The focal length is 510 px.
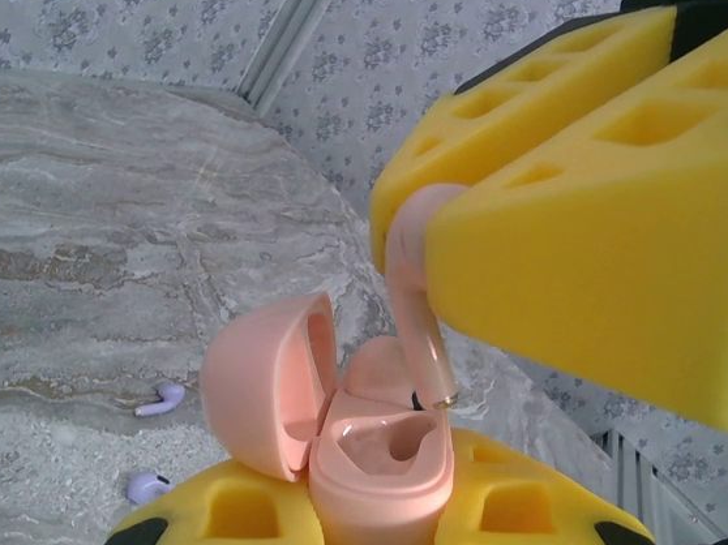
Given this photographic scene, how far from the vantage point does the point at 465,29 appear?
66.8 cm

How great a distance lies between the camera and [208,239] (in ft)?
1.54

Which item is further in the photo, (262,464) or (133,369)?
(133,369)

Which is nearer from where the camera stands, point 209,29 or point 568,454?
point 568,454

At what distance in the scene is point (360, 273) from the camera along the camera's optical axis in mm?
588

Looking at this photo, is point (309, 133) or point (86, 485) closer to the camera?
point (86, 485)

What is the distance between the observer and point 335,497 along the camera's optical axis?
6.3cm

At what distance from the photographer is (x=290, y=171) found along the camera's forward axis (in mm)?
669

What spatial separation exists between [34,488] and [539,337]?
28.0cm

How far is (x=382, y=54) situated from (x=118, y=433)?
612 millimetres

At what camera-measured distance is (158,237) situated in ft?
1.42

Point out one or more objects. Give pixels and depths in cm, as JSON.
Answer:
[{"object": "open salmon-pink charging case", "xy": [380, 476], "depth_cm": 6.6}, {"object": "pale pink earbud", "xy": [416, 303], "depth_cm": 7.3}]

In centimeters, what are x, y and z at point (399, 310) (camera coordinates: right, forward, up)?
(0.5, 7.5, -0.6)

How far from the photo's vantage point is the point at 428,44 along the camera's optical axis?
2.273ft

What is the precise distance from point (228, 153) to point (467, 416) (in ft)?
1.31

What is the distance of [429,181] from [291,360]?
0.03 metres

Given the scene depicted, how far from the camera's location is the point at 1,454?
25.2cm

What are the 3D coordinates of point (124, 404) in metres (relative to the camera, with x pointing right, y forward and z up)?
(-0.144, 0.308, -0.080)
